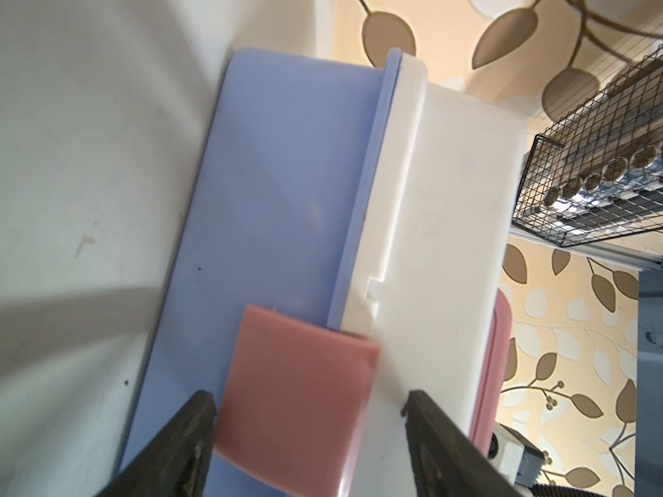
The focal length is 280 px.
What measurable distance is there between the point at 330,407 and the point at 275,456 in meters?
0.022

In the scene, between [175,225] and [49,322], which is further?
[175,225]

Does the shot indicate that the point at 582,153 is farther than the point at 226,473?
Yes

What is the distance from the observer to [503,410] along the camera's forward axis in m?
0.751

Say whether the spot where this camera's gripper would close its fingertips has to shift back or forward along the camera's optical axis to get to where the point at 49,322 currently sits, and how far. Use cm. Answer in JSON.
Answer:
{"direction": "back", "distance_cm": 3.2}

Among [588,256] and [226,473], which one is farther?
[588,256]

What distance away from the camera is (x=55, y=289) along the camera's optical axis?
62 millimetres

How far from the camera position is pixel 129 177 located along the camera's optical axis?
77 millimetres

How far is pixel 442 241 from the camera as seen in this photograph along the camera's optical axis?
101mm

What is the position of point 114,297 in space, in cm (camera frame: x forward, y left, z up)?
(8.2, 6.8, -1.4)

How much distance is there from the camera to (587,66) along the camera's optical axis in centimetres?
36.8

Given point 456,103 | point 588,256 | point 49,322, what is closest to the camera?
point 49,322

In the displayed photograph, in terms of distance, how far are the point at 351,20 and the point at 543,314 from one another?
0.834 meters

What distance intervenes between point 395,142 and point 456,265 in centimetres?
4.6

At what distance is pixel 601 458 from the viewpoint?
748 millimetres

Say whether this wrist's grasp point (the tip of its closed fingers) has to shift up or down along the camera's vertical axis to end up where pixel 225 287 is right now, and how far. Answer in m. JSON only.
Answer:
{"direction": "up", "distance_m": 0.037}

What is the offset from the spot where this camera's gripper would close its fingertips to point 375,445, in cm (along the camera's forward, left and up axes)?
(0.2, -2.2, -1.2)

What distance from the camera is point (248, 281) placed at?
0.103 meters

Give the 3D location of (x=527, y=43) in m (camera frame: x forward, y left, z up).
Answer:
(0.358, -0.239, 0.235)

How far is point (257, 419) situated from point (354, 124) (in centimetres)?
10.2

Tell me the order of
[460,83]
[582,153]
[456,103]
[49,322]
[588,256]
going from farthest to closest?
[588,256], [460,83], [582,153], [456,103], [49,322]

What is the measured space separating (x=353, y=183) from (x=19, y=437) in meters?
0.113

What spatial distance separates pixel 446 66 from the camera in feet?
1.341

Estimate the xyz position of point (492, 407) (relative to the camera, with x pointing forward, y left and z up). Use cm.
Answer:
(14.9, -8.2, -7.6)

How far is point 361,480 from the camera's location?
0.313 feet

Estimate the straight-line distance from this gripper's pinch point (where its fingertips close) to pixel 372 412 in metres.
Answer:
0.022

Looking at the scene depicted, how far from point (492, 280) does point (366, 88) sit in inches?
3.17
